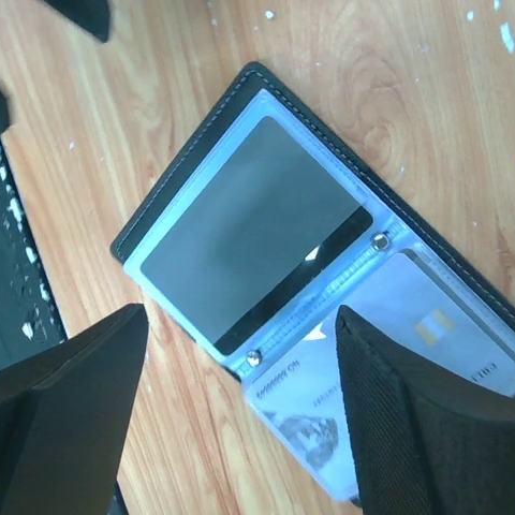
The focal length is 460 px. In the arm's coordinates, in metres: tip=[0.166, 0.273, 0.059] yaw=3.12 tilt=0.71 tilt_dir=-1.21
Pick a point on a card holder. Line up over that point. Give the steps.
Card holder: pixel (269, 236)
Going straight down, the gripper lands at: (264, 288)
Error right in the image ≈ 0.002 m
Error up in the image ≈ 0.021 m
Image right, in the arm's axes = (cos(yaw), sin(yaw)) = (cos(3.12), sin(3.12)) = (-1.000, 0.022)
Image up, in the arm's axes = (-sin(yaw), cos(yaw)) = (-0.022, -1.000)
Move = error right * image right + error up * image up = 0.002 * (-1.000, 0.022) + 0.021 * (-0.022, -1.000) = (-0.002, -0.021) m
New position = tip + move = (0.166, 0.273) + (-0.002, -0.021) = (0.164, 0.252) m
Distance to move = sqrt((-0.002)^2 + (-0.021)^2) = 0.021 m
Lined up before moving (within 0.02 m)? 0.021 >= 0.02, so no
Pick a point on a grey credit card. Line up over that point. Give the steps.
Grey credit card: pixel (401, 299)
Going straight down, the gripper lands at: (264, 288)
Error right in the image ≈ 0.050 m
Error up in the image ≈ 0.003 m
Image right, in the arm's axes = (cos(yaw), sin(yaw)) = (cos(3.12), sin(3.12)) = (-1.000, 0.022)
Image up, in the arm's axes = (-sin(yaw), cos(yaw)) = (-0.022, -1.000)
Move = error right * image right + error up * image up = 0.050 * (-1.000, 0.022) + 0.003 * (-0.022, -1.000) = (-0.050, -0.002) m
New position = tip + move = (0.166, 0.273) + (-0.050, -0.002) = (0.116, 0.271) m
Distance to move = sqrt((-0.050)^2 + (-0.002)^2) = 0.050 m
Lined up before moving (within 0.02 m)? 0.050 >= 0.02, so no
